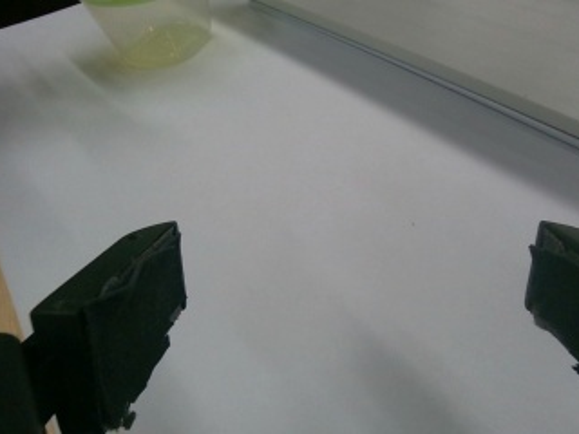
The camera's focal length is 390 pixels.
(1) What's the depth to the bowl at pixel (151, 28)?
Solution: 29.5 centimetres
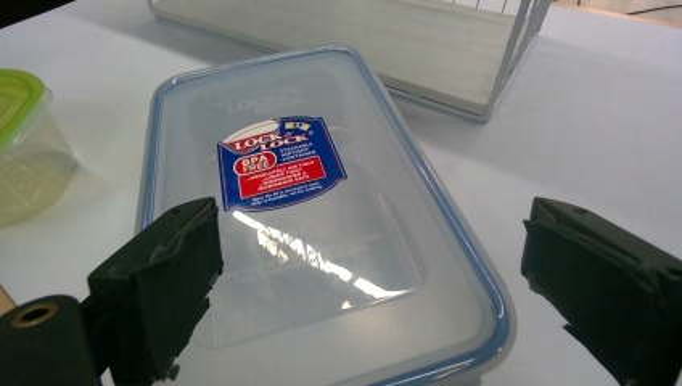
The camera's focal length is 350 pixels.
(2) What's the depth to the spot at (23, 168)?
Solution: 22.6 centimetres
